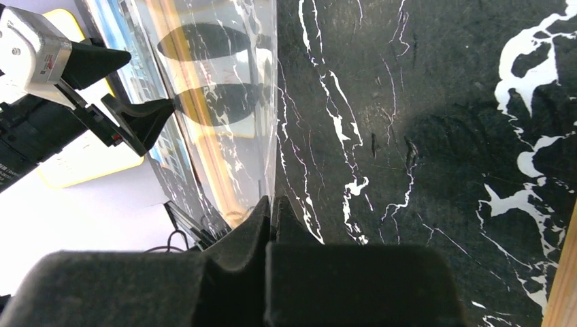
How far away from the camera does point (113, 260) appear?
3.3 cm

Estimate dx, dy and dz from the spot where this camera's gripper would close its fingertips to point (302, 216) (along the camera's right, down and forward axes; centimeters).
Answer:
(2.0, 2.6, 10.5)

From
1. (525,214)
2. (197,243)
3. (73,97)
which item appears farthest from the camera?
(197,243)

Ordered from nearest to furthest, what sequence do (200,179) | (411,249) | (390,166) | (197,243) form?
(411,249) → (390,166) → (200,179) → (197,243)

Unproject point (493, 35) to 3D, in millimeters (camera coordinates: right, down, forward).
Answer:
(68, -43, 97)

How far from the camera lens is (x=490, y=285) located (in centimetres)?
13.7

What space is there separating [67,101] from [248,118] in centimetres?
16.4

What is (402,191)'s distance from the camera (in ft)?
0.510

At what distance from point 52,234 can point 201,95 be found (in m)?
0.721

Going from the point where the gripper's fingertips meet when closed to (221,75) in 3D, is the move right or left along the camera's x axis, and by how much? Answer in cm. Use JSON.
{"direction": "left", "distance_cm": 5.2}

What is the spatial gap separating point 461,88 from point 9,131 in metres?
0.352

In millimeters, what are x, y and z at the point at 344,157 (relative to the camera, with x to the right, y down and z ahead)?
(34, -6, 179)

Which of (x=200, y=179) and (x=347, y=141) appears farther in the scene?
(x=200, y=179)

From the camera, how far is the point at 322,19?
0.149 m

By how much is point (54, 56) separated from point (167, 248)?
815 mm

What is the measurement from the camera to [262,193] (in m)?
0.299

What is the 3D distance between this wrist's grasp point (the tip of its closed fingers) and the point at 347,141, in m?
0.057

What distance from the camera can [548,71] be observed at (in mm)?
90

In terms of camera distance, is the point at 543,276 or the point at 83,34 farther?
the point at 83,34

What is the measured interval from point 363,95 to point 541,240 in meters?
0.095

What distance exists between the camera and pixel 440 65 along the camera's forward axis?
114 mm

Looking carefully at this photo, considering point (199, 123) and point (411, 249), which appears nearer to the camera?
point (411, 249)

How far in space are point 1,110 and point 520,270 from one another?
1.286 feet

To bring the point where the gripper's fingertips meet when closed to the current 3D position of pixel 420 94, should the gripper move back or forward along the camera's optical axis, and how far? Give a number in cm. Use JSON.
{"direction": "back", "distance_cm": 2.4}

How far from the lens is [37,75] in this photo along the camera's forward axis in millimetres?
224

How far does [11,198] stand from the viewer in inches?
27.28

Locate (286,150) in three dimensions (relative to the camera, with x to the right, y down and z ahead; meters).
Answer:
(-0.002, -0.012, 0.228)
